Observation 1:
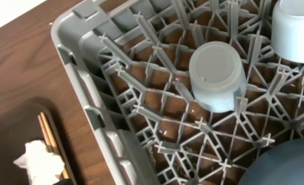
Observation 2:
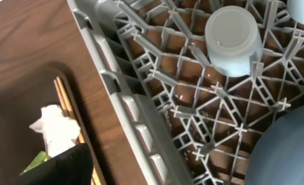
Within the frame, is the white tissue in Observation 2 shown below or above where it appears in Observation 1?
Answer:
above
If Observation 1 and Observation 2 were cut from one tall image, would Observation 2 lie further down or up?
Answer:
down
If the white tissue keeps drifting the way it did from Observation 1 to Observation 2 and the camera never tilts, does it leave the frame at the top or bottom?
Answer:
top
